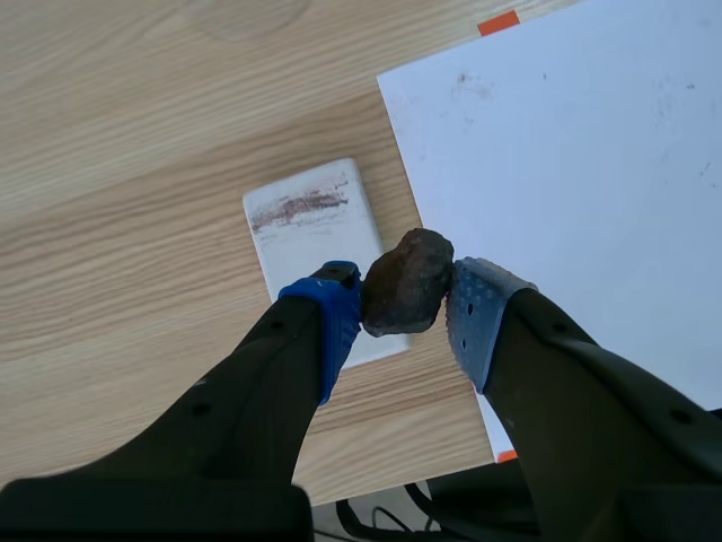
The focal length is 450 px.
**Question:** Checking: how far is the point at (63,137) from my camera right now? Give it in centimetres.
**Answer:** about 25.6 cm

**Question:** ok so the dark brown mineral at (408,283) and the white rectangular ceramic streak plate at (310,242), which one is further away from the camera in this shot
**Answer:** the white rectangular ceramic streak plate

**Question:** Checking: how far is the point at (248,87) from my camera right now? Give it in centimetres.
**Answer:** about 24.1 cm

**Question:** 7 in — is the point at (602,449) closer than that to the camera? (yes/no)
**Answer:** yes

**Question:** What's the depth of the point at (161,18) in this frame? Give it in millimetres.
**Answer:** about 250 mm

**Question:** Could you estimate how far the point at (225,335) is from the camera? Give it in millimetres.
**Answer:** about 238 mm

